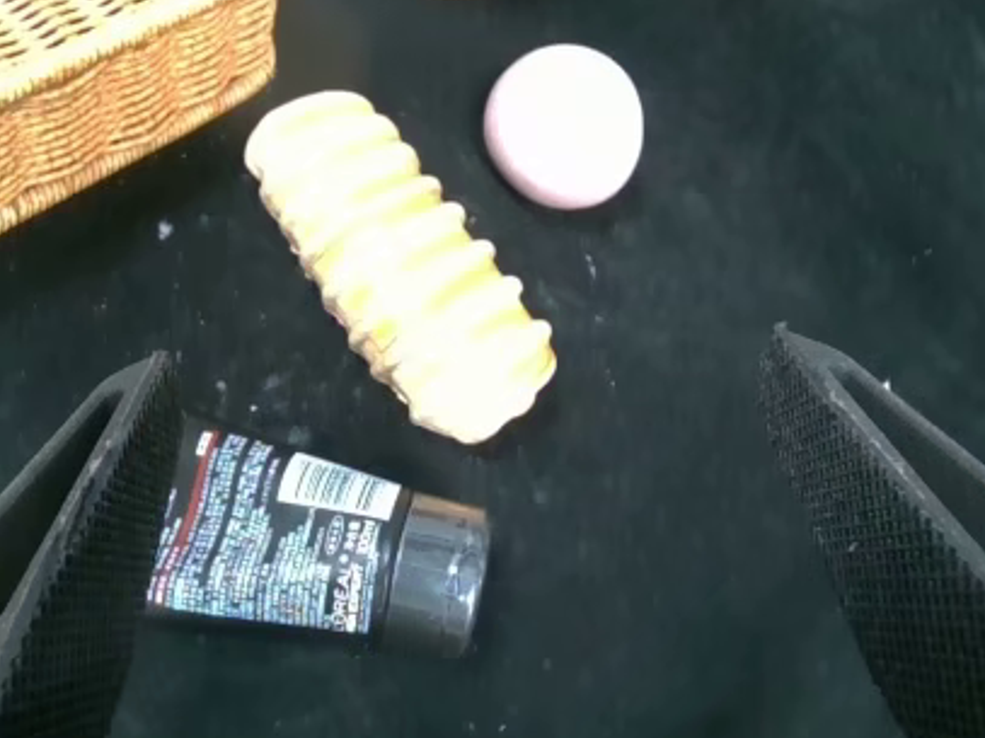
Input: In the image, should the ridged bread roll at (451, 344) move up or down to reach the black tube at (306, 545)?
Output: down
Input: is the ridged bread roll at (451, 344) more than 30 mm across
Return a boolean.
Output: true
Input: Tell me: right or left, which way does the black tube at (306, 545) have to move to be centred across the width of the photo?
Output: right
